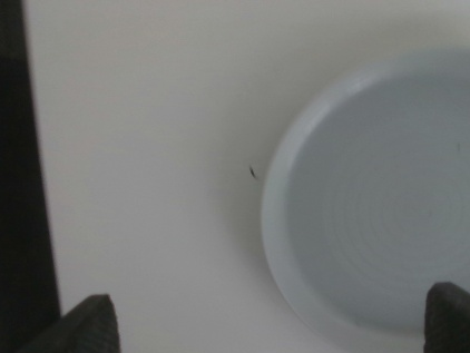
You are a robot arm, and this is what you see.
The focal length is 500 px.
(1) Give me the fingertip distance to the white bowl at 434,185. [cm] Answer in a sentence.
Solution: The straight-line distance between the gripper tips and the white bowl at 434,185 is 19.5 centimeters.
